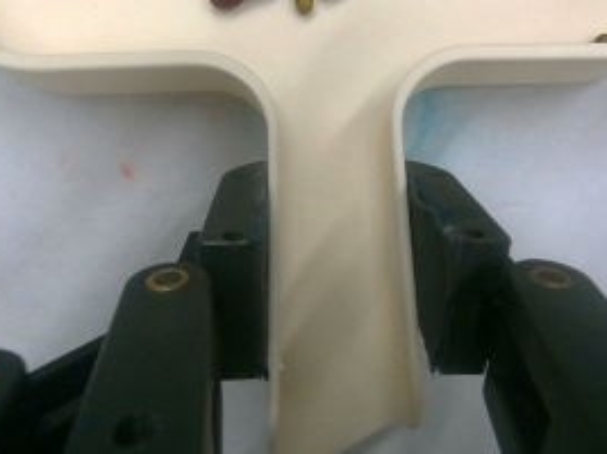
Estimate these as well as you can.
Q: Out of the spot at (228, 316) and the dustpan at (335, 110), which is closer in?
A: the spot at (228, 316)
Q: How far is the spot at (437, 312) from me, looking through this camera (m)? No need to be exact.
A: 0.08 metres
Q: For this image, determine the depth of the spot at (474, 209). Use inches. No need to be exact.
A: 3 inches
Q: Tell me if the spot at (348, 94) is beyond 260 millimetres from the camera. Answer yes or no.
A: no
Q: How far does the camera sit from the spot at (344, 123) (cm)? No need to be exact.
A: 10 centimetres
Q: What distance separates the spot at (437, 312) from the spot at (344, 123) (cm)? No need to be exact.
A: 5 centimetres
